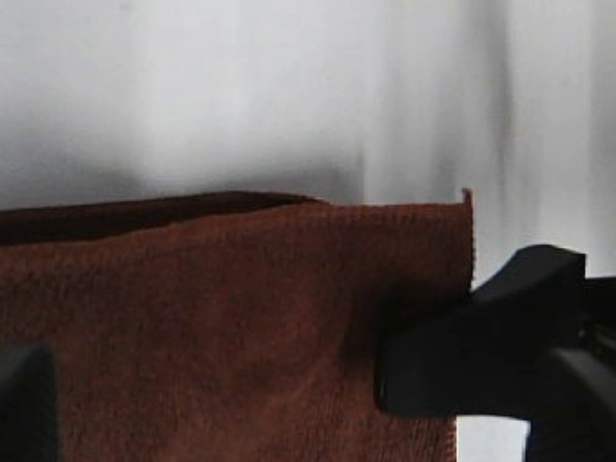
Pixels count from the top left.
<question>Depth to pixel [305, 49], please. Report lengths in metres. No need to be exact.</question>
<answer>0.27</answer>
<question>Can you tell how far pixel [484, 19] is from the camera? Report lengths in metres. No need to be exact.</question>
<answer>0.34</answer>
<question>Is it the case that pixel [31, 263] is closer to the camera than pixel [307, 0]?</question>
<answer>yep</answer>
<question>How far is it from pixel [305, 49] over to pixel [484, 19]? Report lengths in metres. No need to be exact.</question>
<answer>0.11</answer>
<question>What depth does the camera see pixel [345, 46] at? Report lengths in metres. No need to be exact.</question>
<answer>0.28</answer>
